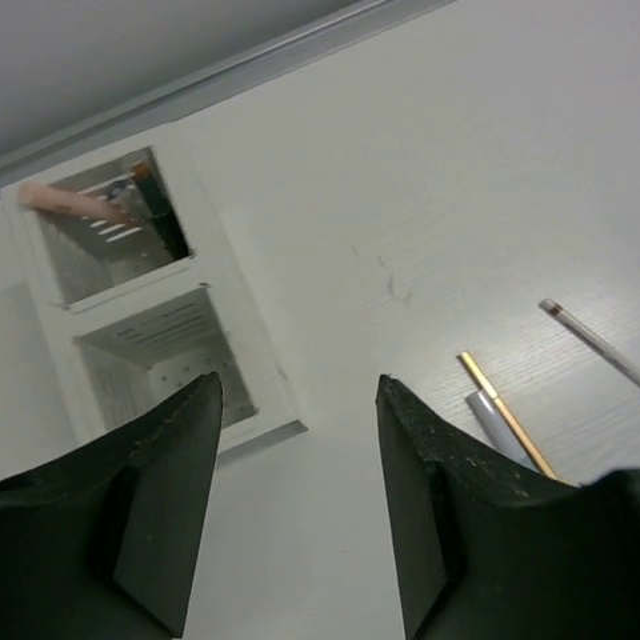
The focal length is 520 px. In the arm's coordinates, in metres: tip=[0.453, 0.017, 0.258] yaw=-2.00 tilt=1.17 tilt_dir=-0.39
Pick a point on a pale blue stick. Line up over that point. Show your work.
Pale blue stick: at (494, 424)
Going straight down, the gripper lands at: (339, 444)
Offset right in the picture ≈ 0.112 m
Offset up in the picture ≈ 0.012 m
Picture right, in the arm's axes = (cos(yaw), sin(yaw)) = (cos(-2.00), sin(-2.00)) = (-0.416, -0.909)
Picture up, in the arm's axes = (-sin(yaw), cos(yaw)) = (0.909, -0.416)
Move = offset right · picture right + offset up · picture up = 0.112 · (-0.416, -0.909) + 0.012 · (0.909, -0.416) = (-0.036, -0.107) m
Target = tip + move = (0.453, 0.017) + (-0.036, -0.107) = (0.417, -0.090) m
Length of the move = √((-0.036)² + (-0.107)²) = 0.113 m
Lined up to begin with (within 0.02 m)? 0.113 ≥ 0.02, so no
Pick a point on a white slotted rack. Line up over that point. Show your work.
White slotted rack: at (59, 323)
Going straight down, the gripper lands at: (339, 444)
Offset right in the picture ≈ -0.140 m
Offset up in the picture ≈ 0.054 m
Picture right, in the arm's axes = (cos(yaw), sin(yaw)) = (cos(-2.00), sin(-2.00)) = (-0.416, -0.909)
Picture up, in the arm's axes = (-sin(yaw), cos(yaw)) = (0.909, -0.416)
Move = offset right · picture right + offset up · picture up = -0.140 · (-0.416, -0.909) + 0.054 · (0.909, -0.416) = (0.107, 0.105) m
Target = tip + move = (0.453, 0.017) + (0.107, 0.105) = (0.560, 0.122) m
Length of the move = √(0.107² + 0.105²) = 0.150 m
Lined up to begin with (within 0.02 m)? 0.150 ≥ 0.02, so no
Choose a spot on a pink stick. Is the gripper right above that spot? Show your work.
Pink stick: at (71, 203)
Going straight down, the gripper lands at: (339, 444)
Offset right in the picture ≈ -0.146 m
Offset up in the picture ≈ 0.128 m
Picture right, in the arm's axes = (cos(yaw), sin(yaw)) = (cos(-2.00), sin(-2.00)) = (-0.416, -0.909)
Picture up, in the arm's axes = (-sin(yaw), cos(yaw)) = (0.909, -0.416)
Move = offset right · picture right + offset up · picture up = -0.146 · (-0.416, -0.909) + 0.128 · (0.909, -0.416) = (0.177, 0.079) m
Target = tip + move = (0.453, 0.017) + (0.177, 0.079) = (0.630, 0.096) m
Length of the move = √(0.177² + 0.079²) = 0.194 m
Lined up (within 0.02 m)? 0.194 ≥ 0.02, so no
